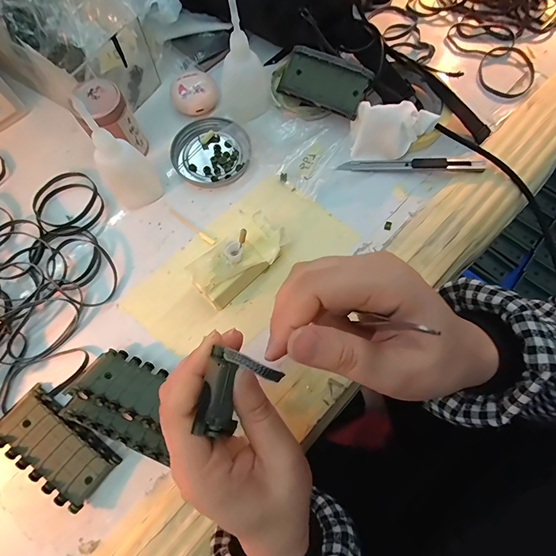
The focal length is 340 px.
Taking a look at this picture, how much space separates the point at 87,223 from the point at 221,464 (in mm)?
267

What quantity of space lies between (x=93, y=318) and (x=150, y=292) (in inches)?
2.12

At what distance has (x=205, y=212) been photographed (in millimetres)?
333

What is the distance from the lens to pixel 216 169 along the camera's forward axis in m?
0.348

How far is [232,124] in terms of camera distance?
1.174 feet

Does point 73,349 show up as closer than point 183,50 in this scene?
Yes

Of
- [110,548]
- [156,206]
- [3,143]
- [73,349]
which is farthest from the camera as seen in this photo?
[3,143]

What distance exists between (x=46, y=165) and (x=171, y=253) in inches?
6.80

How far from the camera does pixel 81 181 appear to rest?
34.6cm

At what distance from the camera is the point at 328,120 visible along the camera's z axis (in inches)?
13.86

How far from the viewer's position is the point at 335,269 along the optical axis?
6.72 inches

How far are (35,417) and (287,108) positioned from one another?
365 millimetres

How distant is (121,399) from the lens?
254 millimetres

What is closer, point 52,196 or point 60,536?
point 60,536

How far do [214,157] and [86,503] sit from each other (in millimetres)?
319

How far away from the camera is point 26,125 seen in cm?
37.7

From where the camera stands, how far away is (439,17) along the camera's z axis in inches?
16.15

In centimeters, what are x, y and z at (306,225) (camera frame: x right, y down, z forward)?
(2.8, -5.0, 32.6)

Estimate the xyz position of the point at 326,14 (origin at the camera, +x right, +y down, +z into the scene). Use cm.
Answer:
(4.9, -26.4, 34.8)

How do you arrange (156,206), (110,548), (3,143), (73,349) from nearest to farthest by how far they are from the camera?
(110,548)
(73,349)
(156,206)
(3,143)

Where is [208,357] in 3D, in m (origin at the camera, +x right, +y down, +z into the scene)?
(-0.035, 0.040, 0.172)

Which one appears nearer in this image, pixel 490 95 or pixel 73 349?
pixel 73 349

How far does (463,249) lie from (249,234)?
0.200 metres
